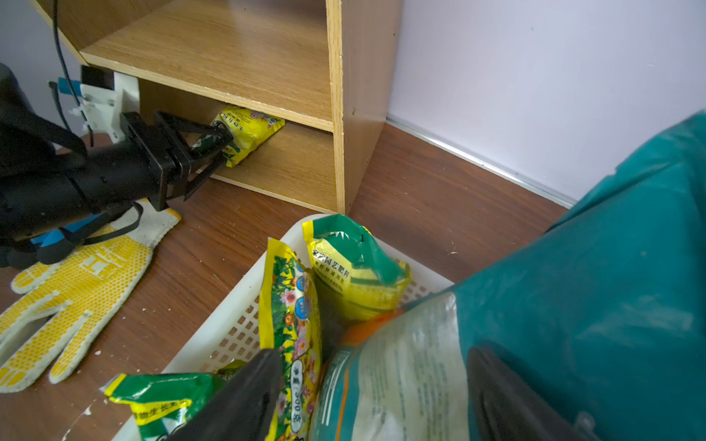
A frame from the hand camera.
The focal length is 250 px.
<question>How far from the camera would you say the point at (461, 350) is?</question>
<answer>4.3 inches</answer>
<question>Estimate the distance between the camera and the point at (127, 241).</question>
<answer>13.7 inches</answer>
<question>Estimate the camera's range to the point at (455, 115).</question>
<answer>18.9 inches</answer>
